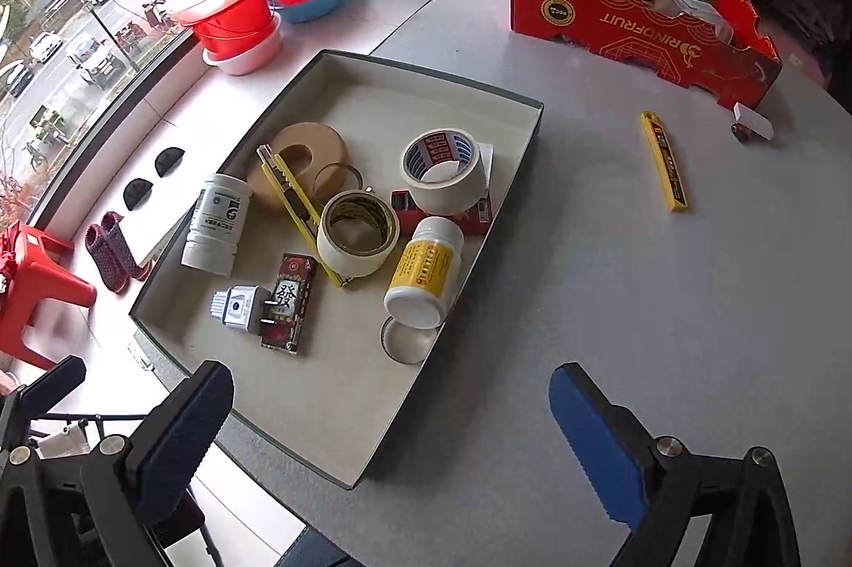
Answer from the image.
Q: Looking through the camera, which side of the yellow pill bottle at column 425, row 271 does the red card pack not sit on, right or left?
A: Right
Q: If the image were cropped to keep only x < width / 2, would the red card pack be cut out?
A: No
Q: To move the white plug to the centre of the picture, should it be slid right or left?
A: Right
